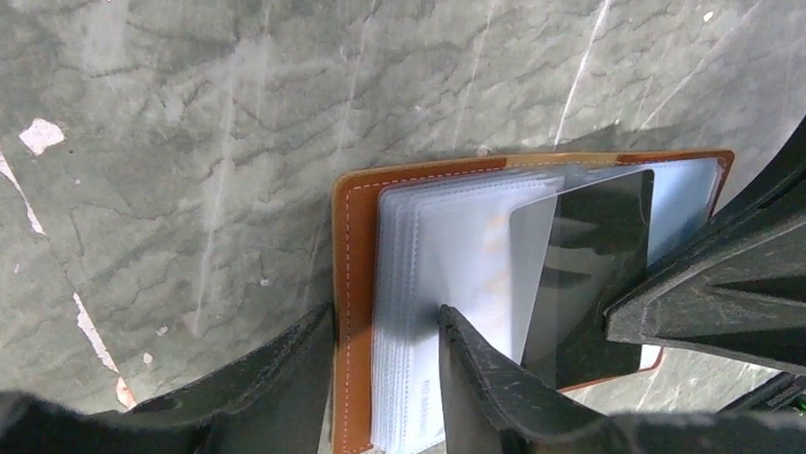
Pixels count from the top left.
1. fingertips to the card holder at pixel x=359, y=186, forward component along the gripper's axis only? Tell me briefly.
1.9 centimeters along the approach axis.
